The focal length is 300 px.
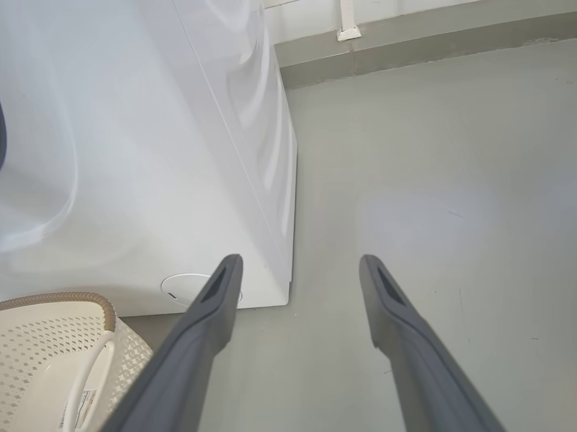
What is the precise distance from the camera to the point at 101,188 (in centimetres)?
25.6

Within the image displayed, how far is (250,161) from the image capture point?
1.067 ft

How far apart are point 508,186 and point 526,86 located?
1.131ft

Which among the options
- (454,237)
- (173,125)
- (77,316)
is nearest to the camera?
(173,125)

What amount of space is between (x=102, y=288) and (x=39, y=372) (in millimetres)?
239

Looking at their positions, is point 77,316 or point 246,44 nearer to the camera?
point 246,44

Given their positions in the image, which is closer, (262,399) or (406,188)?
(262,399)

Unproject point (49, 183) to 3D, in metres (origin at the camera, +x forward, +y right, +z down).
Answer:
(0.278, -0.229, -0.031)

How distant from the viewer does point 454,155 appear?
22.44 inches

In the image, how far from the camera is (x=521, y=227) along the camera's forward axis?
43.1cm

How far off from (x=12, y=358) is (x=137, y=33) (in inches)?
21.93

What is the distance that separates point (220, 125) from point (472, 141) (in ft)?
1.780

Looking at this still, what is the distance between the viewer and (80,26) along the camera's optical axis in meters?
0.161

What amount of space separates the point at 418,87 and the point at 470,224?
17.67 inches

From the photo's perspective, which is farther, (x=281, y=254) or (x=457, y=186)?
(x=457, y=186)

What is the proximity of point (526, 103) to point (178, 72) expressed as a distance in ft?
2.412

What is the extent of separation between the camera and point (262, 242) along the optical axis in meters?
0.331

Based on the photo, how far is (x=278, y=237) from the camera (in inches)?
15.98

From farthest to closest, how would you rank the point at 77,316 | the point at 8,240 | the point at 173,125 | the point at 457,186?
the point at 457,186
the point at 77,316
the point at 8,240
the point at 173,125

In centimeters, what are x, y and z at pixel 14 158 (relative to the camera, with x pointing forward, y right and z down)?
(25.9, -24.8, -5.2)

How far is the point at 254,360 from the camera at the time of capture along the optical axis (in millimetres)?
397

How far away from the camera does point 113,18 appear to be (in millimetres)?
158

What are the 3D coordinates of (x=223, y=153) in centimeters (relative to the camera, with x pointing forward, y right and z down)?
(25.2, -5.5, -5.4)
